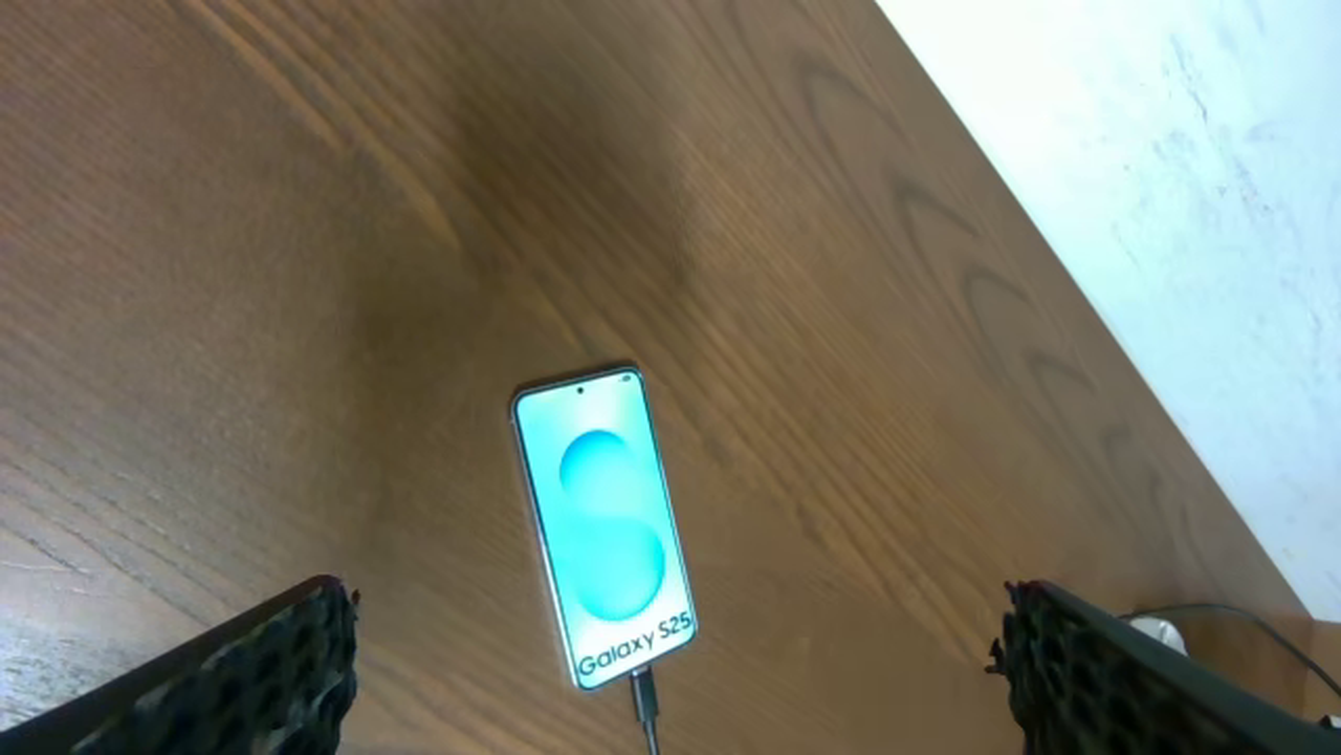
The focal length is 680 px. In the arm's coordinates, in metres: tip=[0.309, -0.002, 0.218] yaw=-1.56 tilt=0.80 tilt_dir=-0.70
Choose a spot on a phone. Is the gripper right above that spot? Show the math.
Phone: pixel (612, 554)
Where the gripper would land: (364, 511)
Error right in the image: about 0.113 m
Error up in the image: about -0.023 m
Image right, in the arm's axes = (cos(yaw), sin(yaw)) = (cos(-1.56), sin(-1.56)) = (0.011, -1.000)
Image up, in the arm's axes = (-sin(yaw), cos(yaw)) = (1.000, 0.011)
Move = error right * image right + error up * image up = 0.113 * (0.011, -1.000) + (-0.023) * (1.000, 0.011) = (-0.022, -0.113) m
New position = tip + move = (0.309, -0.002) + (-0.022, -0.113) = (0.287, -0.115) m
Distance to move = sqrt((-0.022)^2 + (-0.113)^2) = 0.115 m
Lined up (within 0.02 m)? 0.115 >= 0.02, so no
